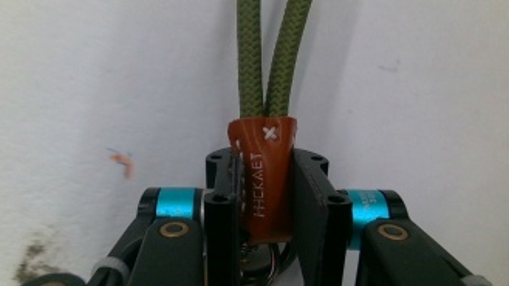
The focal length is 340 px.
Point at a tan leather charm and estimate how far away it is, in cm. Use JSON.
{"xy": [262, 135], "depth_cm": 8.7}
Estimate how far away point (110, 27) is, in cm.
12.6
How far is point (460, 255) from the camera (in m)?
0.12
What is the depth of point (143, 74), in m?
0.12
